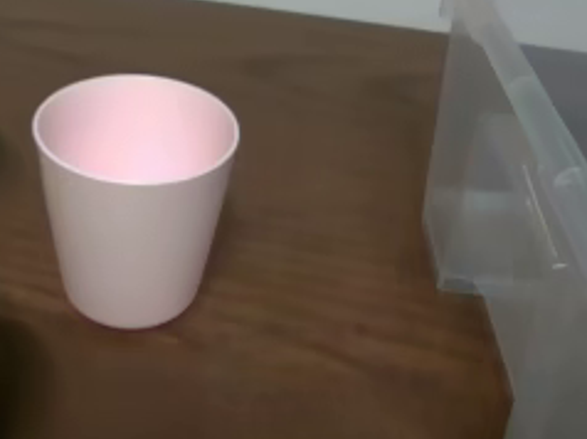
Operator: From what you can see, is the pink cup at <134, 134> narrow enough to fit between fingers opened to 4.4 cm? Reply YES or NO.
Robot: NO.
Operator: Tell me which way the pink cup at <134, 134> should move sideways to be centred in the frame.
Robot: Right.
